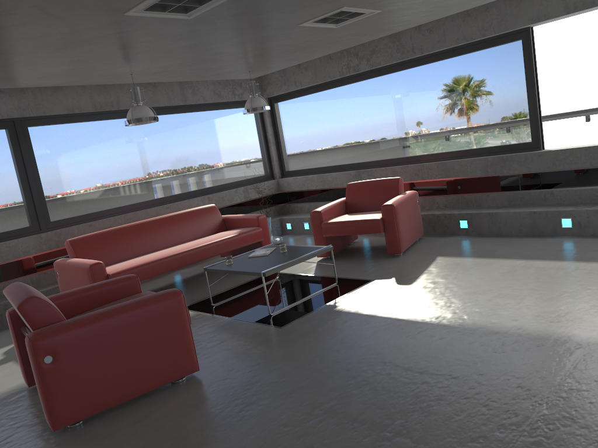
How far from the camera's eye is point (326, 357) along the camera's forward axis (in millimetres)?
3768

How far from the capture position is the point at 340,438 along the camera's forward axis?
272cm

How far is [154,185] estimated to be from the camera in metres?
8.01

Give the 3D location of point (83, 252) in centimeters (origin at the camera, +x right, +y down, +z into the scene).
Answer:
(-259, 34, 622)

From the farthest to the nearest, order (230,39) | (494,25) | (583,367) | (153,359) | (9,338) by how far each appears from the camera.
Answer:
(494,25), (9,338), (230,39), (153,359), (583,367)

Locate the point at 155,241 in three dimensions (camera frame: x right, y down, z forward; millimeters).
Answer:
(-1907, 236, 6861)

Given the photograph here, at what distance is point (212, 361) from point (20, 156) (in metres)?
4.32

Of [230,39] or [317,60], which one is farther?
[317,60]

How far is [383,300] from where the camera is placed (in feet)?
15.8

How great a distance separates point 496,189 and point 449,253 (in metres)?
1.38

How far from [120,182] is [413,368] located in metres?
5.64

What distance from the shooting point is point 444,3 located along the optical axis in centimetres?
503

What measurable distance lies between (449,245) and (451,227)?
616 millimetres

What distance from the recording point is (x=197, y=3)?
12.3ft

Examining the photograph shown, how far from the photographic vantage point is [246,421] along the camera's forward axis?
306 cm

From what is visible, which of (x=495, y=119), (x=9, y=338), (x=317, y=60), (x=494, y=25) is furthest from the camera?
(x=317, y=60)

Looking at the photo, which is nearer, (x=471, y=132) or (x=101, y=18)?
(x=101, y=18)

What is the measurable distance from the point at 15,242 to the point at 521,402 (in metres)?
6.05

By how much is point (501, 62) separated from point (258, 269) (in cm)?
420

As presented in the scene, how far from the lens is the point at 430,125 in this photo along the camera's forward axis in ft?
24.5

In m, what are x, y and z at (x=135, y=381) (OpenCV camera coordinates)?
(-1.11, 1.07, 3.52)

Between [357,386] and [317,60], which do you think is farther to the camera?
[317,60]

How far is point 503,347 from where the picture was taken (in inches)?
136
